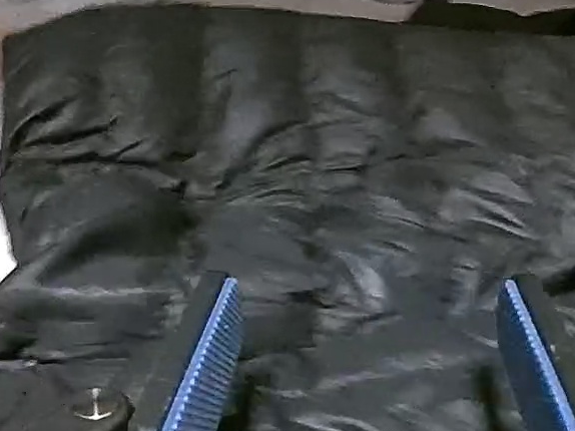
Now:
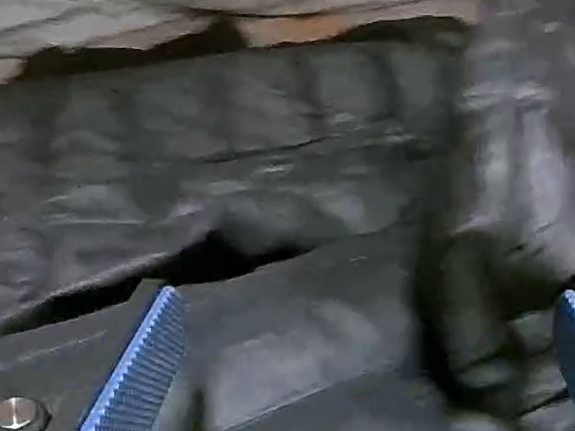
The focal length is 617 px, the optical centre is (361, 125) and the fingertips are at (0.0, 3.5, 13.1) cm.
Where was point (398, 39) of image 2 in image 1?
out of view
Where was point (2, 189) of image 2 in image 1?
[469, 139]
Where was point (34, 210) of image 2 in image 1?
[515, 166]
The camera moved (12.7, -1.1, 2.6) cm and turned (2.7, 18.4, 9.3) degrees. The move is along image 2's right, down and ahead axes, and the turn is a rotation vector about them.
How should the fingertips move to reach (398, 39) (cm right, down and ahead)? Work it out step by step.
In image 1: out of view, so can't triangulate
Estimated depth: about 35.6 cm
Right of the camera = (x - centre x) * depth / focal length = (398 - 361) * 35.6 / 617 = 2.1 cm
Down from the camera = (y - centre y) * depth / focal length = (39 - 125) * 35.6 / 617 = -5.0 cm
From the fingertips = (right, down, depth) - fingertips = (2.1, -5.0, 35.6) - (0.0, 3.5, 13.1) = (2.1, -8.5, 22.5) cm
If I closed now, would that point be between the fingertips? no
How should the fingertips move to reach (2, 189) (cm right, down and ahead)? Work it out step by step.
In image 1: (469, 139)
Lens distortion: too large to triangulate
Estimated depth: about 26.3 cm
Right of the camera: about -17.5 cm
Down from the camera: about 3.2 cm
From the fingertips = (right, down, depth) - fingertips = (-17.5, 3.2, 26.3) - (0.0, 3.5, 13.1) = (-17.5, -0.3, 13.2) cm
If I closed now, would that point be between the fingertips? no
